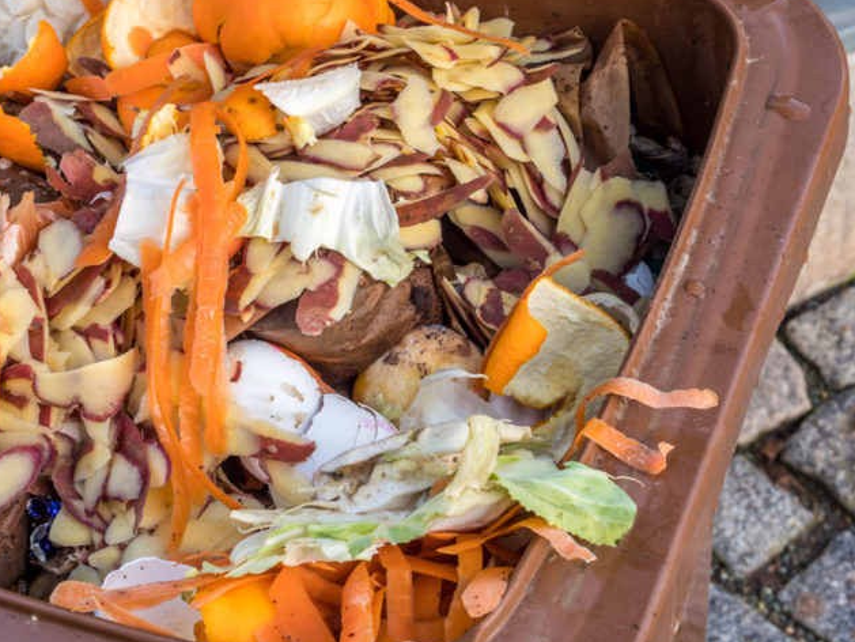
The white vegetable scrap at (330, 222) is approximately 4 cm in width.
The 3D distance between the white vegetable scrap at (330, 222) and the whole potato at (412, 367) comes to 7 cm.
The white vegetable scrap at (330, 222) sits 76 cm from the camera.
